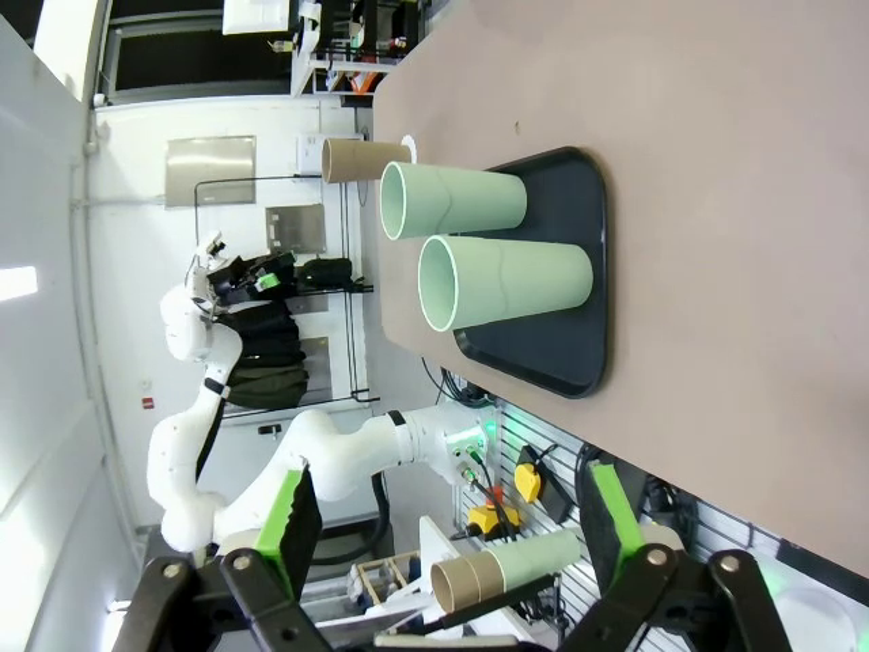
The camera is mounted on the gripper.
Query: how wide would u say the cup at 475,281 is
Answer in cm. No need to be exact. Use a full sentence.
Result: Side to side, the width of the cup at 475,281 is about 7 cm.
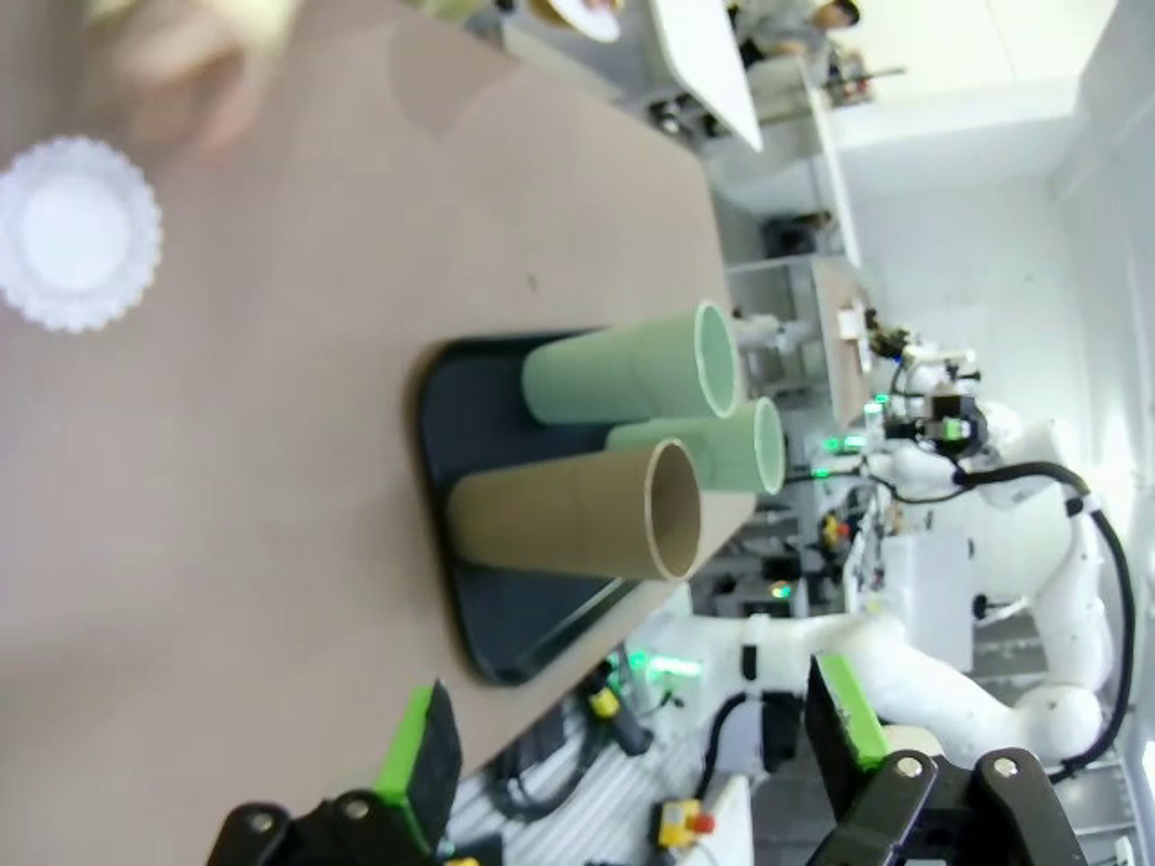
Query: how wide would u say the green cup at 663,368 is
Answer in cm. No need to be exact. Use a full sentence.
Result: Side to side, the width of the green cup at 663,368 is about 7 cm.
